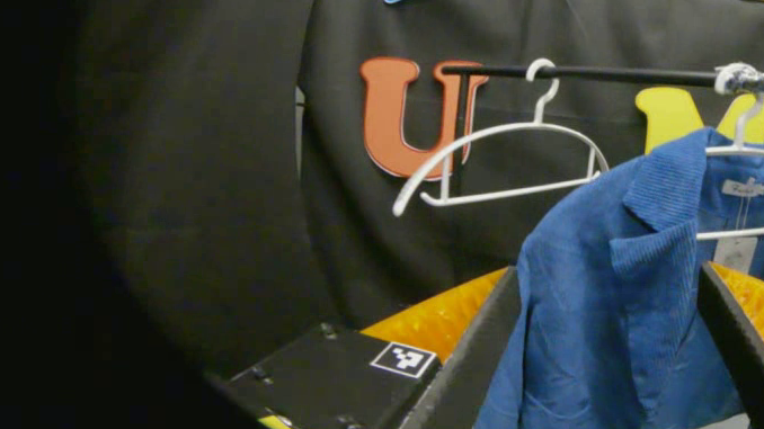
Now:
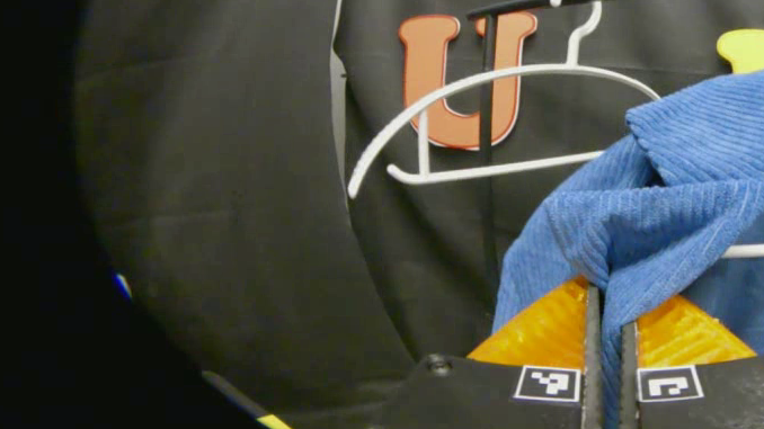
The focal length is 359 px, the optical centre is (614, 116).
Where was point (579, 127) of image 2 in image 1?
[520, 163]
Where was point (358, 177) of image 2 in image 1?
[399, 208]
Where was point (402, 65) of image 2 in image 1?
[363, 101]
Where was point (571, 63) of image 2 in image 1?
[537, 122]
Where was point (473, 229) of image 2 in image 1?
[424, 248]
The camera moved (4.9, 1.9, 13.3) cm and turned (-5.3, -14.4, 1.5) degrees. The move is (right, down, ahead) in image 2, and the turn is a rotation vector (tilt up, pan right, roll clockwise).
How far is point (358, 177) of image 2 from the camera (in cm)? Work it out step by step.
Match in image 1: (399, 208)
Lens distortion: too large to triangulate
Depth ≈ 19.0 cm
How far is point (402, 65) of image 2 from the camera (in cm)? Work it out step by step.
Match in image 1: (363, 101)
Lens distortion: too large to triangulate
Depth ≈ 61.0 cm
